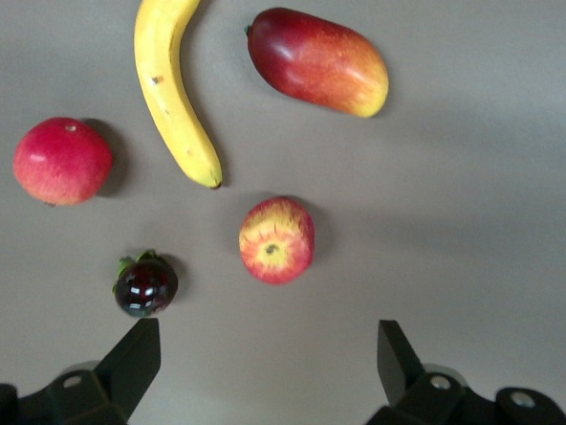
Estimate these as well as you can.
### Tell me which way, left or right, the TCP should go for the banana at <164, 56>.
left

### Left or right of the claw is the pinkish-red round fruit at <63, 160>?
left

### From the end effector's own viewpoint, up or down to point at the apple at <276, 241>?
up

### remaining end effector advance to the pinkish-red round fruit at <63, 160>? Report lengths in cm. Digits only.
15.4

